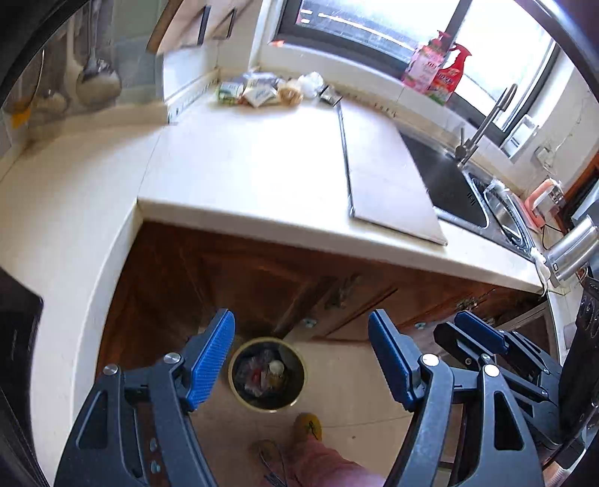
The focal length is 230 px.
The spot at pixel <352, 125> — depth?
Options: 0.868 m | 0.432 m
0.432 m

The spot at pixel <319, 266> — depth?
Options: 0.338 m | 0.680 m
0.338 m

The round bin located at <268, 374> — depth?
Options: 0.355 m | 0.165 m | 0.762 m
0.762 m

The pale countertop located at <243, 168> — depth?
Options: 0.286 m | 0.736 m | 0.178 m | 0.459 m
0.286 m

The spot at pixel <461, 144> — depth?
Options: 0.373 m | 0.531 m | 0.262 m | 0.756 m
0.531 m

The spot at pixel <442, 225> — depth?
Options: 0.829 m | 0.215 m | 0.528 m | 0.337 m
0.337 m

